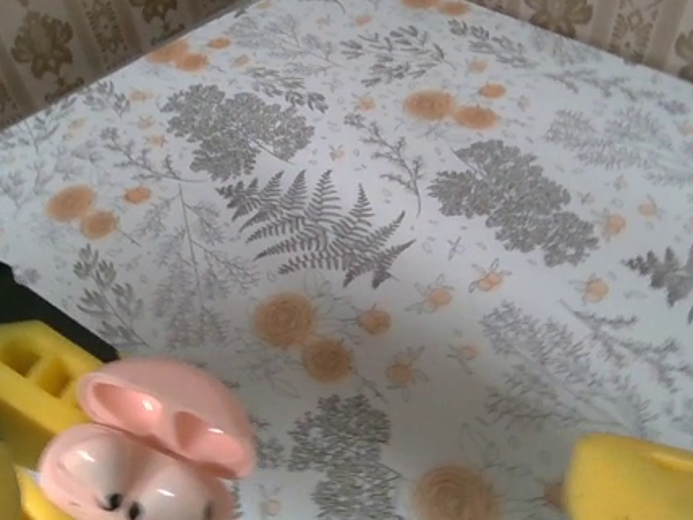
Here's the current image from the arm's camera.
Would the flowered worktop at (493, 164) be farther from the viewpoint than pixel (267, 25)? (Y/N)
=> N.
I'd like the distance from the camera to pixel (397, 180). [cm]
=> 47.8 cm.
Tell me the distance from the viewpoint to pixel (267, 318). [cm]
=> 40.5 cm.
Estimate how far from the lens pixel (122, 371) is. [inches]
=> 6.0 in.
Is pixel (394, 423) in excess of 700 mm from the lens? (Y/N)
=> N.
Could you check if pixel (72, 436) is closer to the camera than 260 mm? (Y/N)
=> Y.
